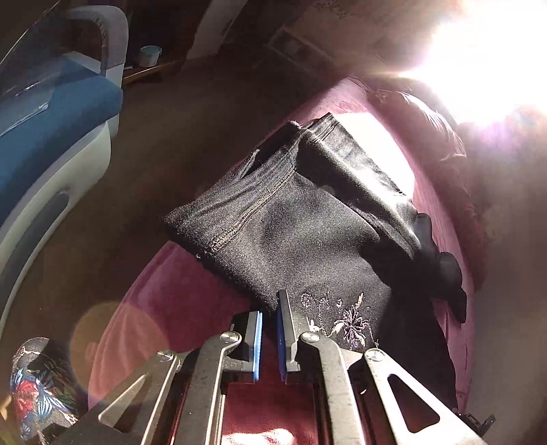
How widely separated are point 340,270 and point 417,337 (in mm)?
197

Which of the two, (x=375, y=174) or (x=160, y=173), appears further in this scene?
(x=160, y=173)

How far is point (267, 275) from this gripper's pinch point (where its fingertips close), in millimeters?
31

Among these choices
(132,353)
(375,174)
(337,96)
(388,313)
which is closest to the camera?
(132,353)

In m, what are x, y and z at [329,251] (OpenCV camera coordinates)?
(0.059, 0.013, 0.197)

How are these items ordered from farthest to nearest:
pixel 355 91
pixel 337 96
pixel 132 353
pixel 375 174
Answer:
pixel 355 91
pixel 337 96
pixel 375 174
pixel 132 353

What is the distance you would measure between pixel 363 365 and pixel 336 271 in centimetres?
13.5

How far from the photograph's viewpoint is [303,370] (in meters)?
0.064

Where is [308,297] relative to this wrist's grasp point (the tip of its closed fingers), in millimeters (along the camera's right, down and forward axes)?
(34, 15, 40)

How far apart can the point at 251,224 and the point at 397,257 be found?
19.3 centimetres

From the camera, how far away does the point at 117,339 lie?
0.393 feet

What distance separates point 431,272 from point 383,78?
65.51 inches

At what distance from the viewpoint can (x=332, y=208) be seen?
21.8 cm

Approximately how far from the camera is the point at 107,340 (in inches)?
4.64

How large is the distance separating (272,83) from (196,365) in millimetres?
1668

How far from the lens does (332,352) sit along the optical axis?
2.67 inches

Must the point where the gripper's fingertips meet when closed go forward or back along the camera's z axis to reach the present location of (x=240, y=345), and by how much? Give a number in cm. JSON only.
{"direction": "back", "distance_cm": 5.0}

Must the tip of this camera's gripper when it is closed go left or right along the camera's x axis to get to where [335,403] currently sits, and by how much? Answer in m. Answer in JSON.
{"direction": "right", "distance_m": 0.019}

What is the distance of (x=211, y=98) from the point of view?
893 mm

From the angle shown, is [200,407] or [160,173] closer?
[200,407]

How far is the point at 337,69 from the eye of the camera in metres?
1.091

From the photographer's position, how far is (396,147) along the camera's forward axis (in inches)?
22.47

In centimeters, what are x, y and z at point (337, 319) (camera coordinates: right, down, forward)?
(6.3, 7.3, 17.3)

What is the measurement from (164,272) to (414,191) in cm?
63.1

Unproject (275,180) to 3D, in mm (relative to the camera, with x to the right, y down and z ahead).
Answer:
(7, -58, 205)

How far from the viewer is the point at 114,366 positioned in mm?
108

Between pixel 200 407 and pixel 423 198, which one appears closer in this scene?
pixel 200 407
